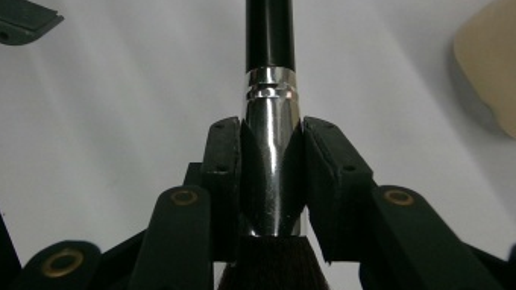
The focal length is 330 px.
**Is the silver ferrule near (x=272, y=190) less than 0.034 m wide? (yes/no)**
yes

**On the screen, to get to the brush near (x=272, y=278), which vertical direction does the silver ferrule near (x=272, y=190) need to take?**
down

